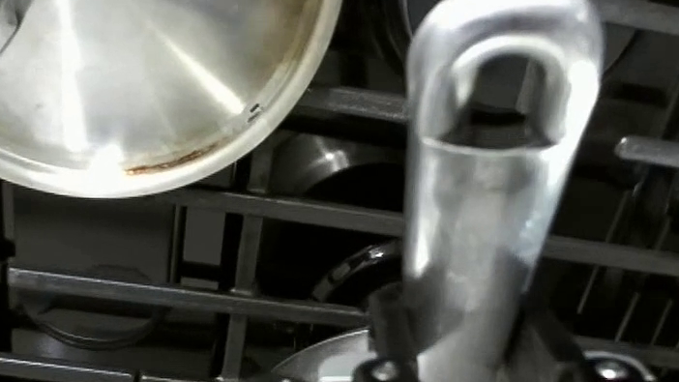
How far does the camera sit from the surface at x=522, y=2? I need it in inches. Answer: 4.8 in
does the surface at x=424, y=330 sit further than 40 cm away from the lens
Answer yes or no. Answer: no
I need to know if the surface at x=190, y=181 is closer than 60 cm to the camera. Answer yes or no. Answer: yes
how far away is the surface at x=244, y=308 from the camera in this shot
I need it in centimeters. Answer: 32.1 cm
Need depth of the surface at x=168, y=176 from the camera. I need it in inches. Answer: 11.3 in
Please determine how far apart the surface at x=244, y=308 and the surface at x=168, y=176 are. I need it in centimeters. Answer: 7.3 cm
